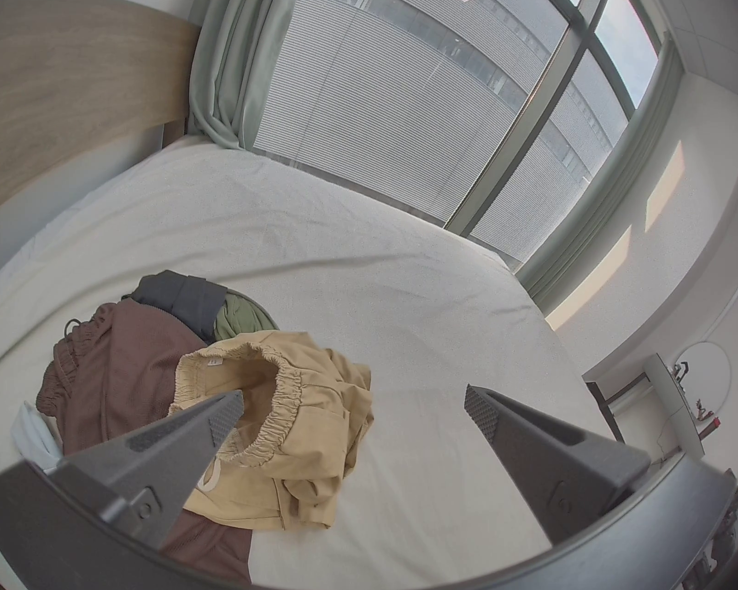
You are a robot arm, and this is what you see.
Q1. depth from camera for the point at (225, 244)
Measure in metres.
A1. Approximately 0.458 meters

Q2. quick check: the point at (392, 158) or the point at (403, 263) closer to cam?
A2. The point at (403, 263)

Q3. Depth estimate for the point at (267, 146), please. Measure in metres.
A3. Approximately 0.961 meters

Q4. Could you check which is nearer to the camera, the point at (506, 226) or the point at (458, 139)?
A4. The point at (458, 139)

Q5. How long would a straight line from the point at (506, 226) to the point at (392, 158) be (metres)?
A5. Approximately 0.911 meters

